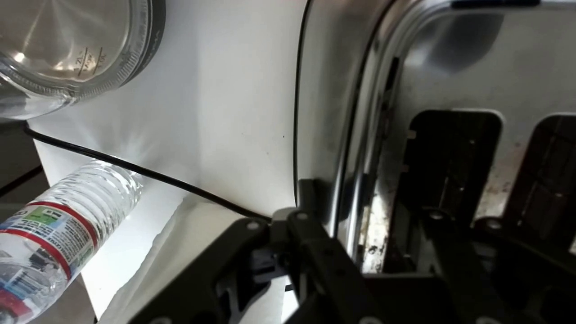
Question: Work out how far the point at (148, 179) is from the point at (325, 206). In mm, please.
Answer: Around 262 mm.

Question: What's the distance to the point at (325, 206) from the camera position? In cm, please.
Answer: Around 15.5 cm.

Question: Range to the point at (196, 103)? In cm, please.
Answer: Around 31.8 cm.

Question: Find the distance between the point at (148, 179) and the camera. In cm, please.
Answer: Around 35.5 cm.

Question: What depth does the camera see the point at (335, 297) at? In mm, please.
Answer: Around 77 mm.

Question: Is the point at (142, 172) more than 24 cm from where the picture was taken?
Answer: Yes.

